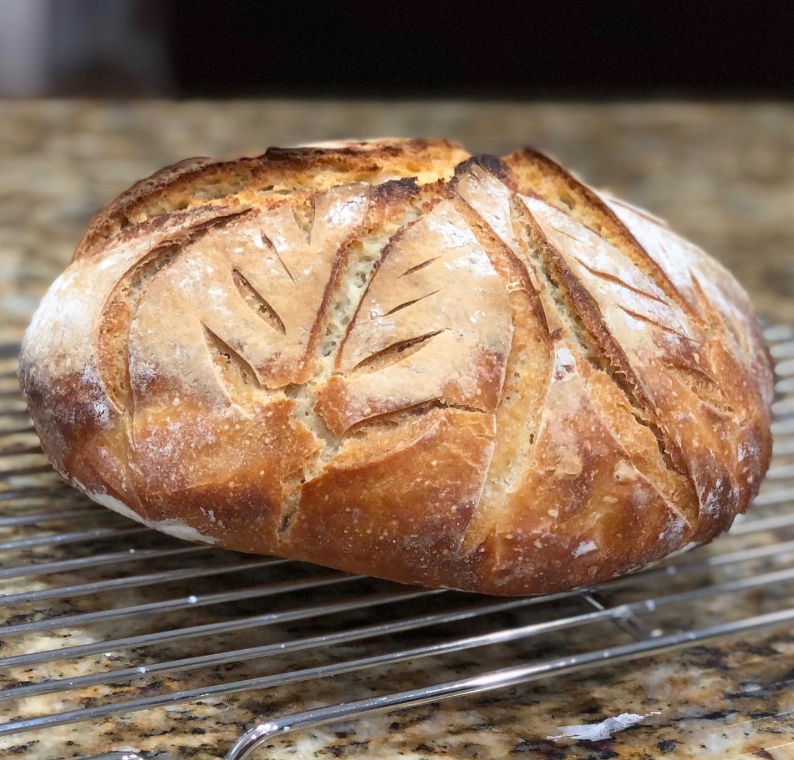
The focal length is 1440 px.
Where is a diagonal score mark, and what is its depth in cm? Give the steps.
Pixel: (397, 349)
Opposite edges: (352, 368), (444, 330)
Size in the image = sqrt((444 - 352)^2 + (368 - 330)^2) = 100 px
Actual size ≈ 3.1 cm
Distance = focal length * actual size / size in the image = 1440 * 3.1 / 100 = 44.6 cm
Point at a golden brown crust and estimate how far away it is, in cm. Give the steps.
Pixel: (404, 368)
Opposite edges: (32, 329), (765, 407)
Size in the image = sqrt((765 - 32)^2 + (407 - 329)^2) = 737 px
Actual size ≈ 23.9 cm
Distance = focal length * actual size / size in the image = 1440 * 23.9 / 737 = 46.7 cm
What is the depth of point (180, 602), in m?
0.469
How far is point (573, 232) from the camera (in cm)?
49.5
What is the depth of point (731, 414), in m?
0.498
